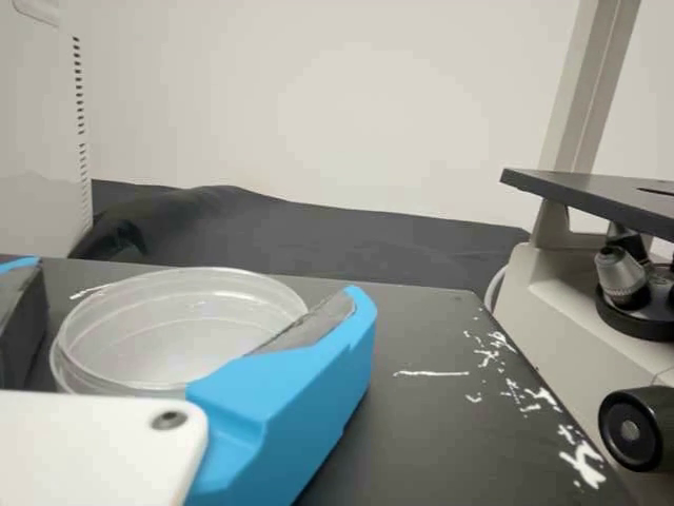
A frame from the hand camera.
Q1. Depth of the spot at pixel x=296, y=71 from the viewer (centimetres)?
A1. Maybe 91.9 cm.

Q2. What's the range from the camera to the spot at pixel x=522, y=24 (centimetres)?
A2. That's 85.7 cm.

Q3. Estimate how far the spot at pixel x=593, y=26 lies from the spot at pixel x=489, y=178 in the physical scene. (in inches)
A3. It's about 20.0 in.

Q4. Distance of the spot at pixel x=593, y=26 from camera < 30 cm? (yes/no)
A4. no

